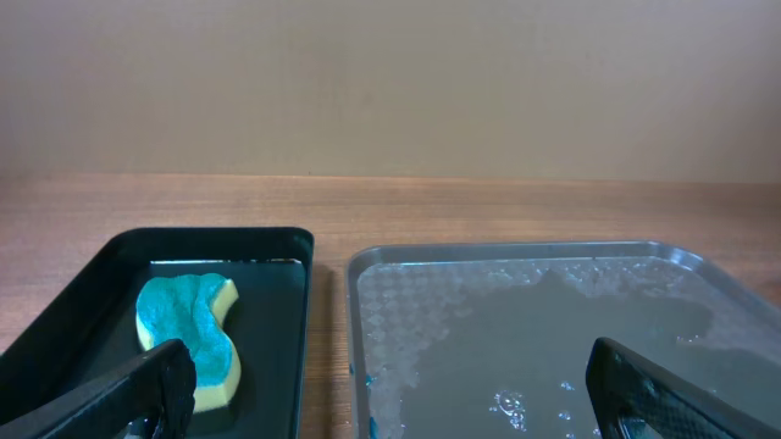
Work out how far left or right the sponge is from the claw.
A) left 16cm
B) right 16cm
A) left 16cm
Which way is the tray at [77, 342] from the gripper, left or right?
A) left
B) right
A) left
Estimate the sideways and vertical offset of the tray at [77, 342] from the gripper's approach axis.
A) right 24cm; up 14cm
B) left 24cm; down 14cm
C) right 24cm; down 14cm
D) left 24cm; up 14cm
B) left 24cm; down 14cm
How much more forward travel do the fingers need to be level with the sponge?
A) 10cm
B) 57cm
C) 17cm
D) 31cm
C) 17cm
